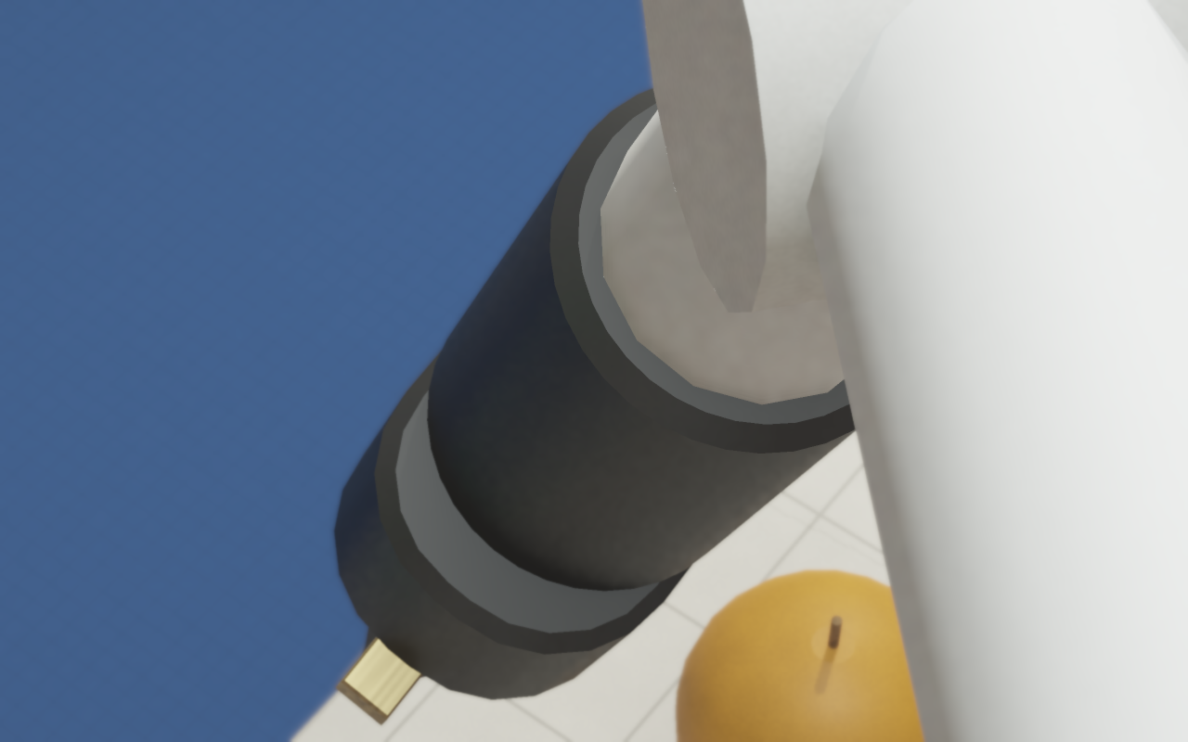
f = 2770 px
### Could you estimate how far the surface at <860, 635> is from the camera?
63.3 cm

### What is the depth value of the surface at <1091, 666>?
20.6 cm

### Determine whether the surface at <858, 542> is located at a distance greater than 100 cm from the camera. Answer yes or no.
No

